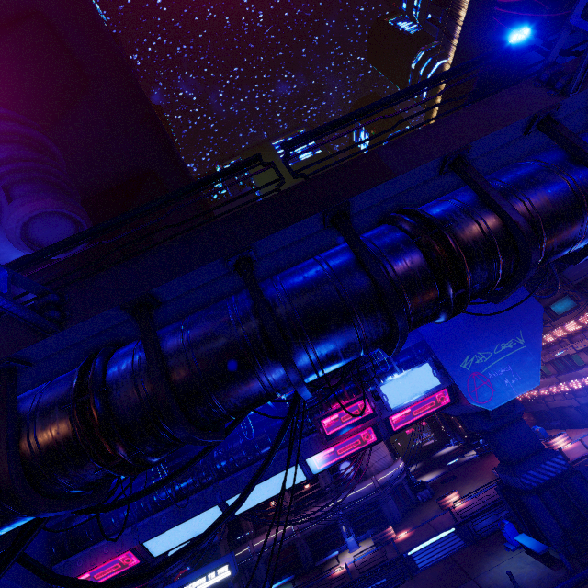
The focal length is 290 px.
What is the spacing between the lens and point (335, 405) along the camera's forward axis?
701 inches

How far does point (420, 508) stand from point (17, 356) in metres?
39.7

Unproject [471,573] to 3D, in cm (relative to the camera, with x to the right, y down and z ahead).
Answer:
(1051, 1653, 1738)

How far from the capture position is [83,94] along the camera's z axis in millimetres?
45406

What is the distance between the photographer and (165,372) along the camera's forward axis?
3707mm

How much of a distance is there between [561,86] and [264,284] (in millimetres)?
5245

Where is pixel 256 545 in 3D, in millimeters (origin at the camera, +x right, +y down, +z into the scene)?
(-3947, 26656, 31188)

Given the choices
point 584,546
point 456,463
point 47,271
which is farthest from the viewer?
point 47,271

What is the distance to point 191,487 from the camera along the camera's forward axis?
1728cm

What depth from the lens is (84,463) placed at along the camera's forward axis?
3.70m

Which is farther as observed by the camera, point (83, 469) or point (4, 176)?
point (4, 176)

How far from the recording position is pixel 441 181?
15.9 ft

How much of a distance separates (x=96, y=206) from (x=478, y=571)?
71326 mm

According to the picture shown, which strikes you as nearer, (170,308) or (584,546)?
(170,308)

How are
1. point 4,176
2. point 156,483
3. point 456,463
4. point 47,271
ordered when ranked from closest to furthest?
point 156,483 → point 4,176 → point 456,463 → point 47,271

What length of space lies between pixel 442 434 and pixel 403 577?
48.9 m

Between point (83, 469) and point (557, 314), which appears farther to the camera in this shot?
point (557, 314)

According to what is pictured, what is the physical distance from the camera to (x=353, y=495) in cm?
3178

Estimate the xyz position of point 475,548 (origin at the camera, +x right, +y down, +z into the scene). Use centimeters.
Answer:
(1210, 1701, 1961)

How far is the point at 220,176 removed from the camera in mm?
5133

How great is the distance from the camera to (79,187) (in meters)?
56.2

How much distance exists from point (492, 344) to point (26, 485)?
20627 millimetres

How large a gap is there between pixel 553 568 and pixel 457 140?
860 inches
